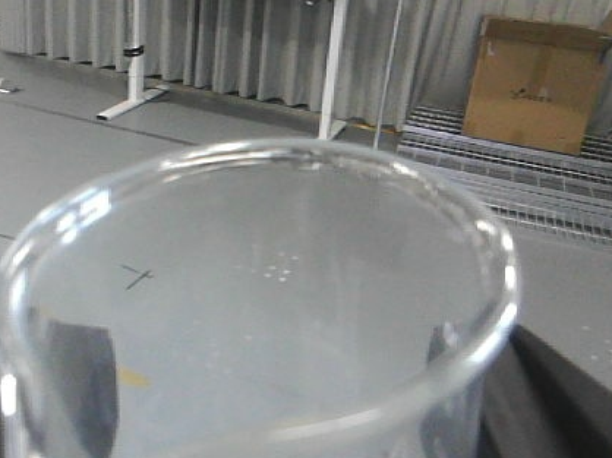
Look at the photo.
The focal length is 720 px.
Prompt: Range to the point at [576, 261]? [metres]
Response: 2.71

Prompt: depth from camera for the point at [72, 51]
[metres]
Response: 4.25

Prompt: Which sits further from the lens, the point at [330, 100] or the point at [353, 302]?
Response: point at [330, 100]

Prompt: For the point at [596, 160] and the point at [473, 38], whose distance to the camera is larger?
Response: point at [473, 38]

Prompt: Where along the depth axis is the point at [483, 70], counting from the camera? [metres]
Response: 3.05

